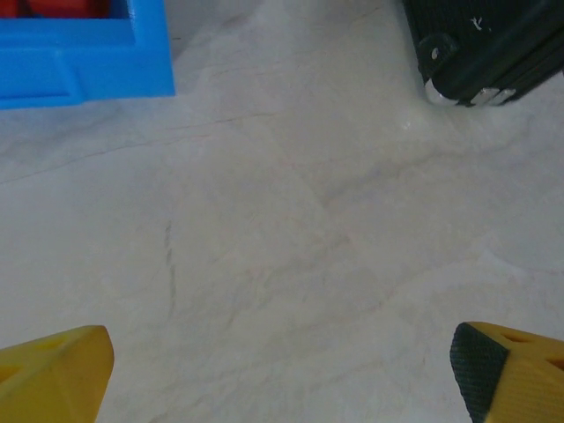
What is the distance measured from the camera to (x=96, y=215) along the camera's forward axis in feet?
0.536

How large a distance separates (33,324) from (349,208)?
0.159 metres

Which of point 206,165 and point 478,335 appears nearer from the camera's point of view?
point 478,335

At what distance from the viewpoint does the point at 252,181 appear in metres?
0.184

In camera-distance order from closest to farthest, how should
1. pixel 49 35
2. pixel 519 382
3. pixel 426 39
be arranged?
pixel 519 382
pixel 49 35
pixel 426 39

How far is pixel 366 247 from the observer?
0.187 metres

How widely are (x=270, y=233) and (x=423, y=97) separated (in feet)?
0.456

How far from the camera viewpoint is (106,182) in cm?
16.8

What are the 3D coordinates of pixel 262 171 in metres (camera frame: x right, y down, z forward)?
(-0.008, -0.022, 0.187)

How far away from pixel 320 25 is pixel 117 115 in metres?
0.139

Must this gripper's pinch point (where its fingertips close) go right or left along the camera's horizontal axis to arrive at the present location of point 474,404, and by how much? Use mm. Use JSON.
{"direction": "right", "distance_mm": 47}

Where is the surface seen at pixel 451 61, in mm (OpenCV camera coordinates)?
(95, -83, 188)

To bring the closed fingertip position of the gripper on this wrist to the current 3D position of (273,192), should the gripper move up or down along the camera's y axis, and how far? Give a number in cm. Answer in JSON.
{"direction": "up", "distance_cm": 4.6}

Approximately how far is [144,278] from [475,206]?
7.54 inches

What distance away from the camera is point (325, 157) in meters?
0.197

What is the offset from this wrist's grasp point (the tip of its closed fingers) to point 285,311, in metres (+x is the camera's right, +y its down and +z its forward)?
(0.002, 0.013, 0.076)

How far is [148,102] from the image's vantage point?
18.4 cm

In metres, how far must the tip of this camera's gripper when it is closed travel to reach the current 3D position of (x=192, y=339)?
0.079

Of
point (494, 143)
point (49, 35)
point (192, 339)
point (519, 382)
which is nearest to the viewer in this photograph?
point (519, 382)

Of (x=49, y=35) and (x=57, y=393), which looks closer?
(x=57, y=393)

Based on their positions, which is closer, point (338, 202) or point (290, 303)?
point (290, 303)

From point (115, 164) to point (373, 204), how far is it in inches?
5.43

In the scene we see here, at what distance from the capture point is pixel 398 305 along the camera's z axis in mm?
182

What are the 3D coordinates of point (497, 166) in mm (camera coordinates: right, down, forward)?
(141, -30, 221)

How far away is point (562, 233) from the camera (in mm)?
217

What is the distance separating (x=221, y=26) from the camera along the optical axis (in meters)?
0.207

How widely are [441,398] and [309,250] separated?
0.326 feet
